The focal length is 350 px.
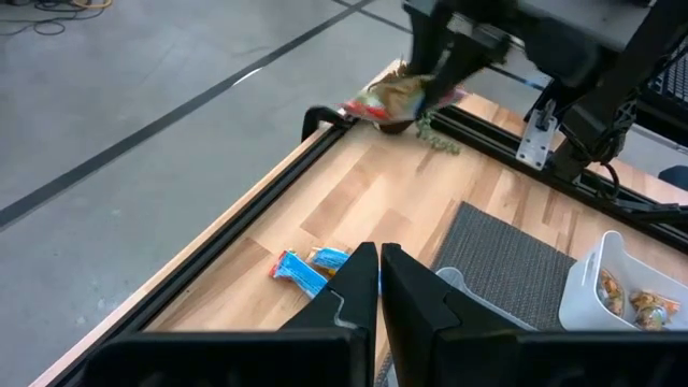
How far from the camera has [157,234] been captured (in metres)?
1.365

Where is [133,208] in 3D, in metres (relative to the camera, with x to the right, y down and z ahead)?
(-0.878, 0.047, 1.424)

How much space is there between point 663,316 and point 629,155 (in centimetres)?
204.1

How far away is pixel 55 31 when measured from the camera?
209.9 centimetres

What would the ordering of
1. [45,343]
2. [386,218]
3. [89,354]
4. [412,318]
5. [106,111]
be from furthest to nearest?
[106,111], [45,343], [386,218], [89,354], [412,318]

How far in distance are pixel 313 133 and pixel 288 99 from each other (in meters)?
1.504

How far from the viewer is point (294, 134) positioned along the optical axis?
1830mm

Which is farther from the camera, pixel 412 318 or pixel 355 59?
pixel 355 59

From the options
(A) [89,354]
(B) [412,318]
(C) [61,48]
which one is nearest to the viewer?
(B) [412,318]

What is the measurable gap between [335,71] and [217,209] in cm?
126.2

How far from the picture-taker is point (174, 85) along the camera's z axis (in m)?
1.946

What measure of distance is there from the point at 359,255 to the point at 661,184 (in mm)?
842

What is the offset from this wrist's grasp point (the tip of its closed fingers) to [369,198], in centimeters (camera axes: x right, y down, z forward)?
(2.4, -1.7, 42.9)

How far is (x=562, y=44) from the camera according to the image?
0.742 ft

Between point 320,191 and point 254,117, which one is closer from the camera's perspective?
point 320,191

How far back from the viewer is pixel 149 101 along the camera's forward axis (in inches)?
72.31

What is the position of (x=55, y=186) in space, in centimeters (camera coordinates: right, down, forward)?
(-121.9, -4.3, 143.9)

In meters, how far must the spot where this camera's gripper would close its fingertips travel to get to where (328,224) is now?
0.391

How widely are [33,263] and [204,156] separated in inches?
29.47

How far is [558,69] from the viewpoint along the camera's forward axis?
0.233m

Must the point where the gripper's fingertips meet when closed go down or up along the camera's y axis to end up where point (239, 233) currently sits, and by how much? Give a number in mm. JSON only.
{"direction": "down", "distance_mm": 30}

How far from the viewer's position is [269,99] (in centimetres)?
198.2

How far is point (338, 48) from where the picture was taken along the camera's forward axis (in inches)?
95.78

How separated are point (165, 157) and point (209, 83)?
0.614m

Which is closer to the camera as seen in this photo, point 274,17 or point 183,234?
point 183,234

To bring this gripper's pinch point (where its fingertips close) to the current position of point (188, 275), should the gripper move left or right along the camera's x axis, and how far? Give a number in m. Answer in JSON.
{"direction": "left", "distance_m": 0.197}

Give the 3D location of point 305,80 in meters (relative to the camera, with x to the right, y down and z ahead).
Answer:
(-0.254, -0.722, 2.153)
